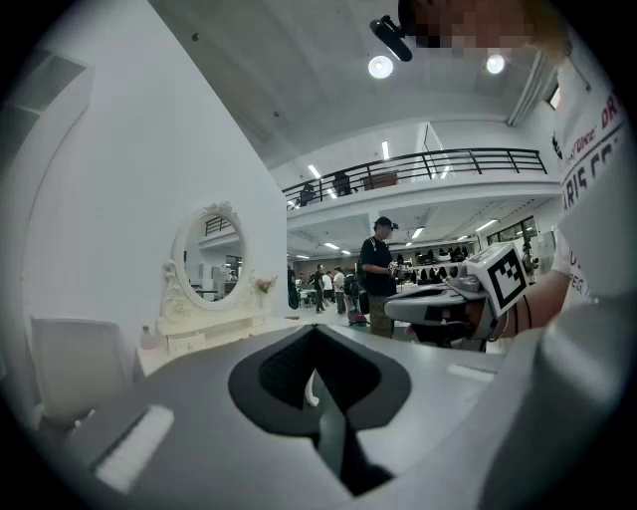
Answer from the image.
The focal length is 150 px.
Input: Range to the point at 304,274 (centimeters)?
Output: 637 cm
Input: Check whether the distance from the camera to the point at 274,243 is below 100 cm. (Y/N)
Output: N
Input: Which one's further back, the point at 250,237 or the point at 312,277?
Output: the point at 312,277
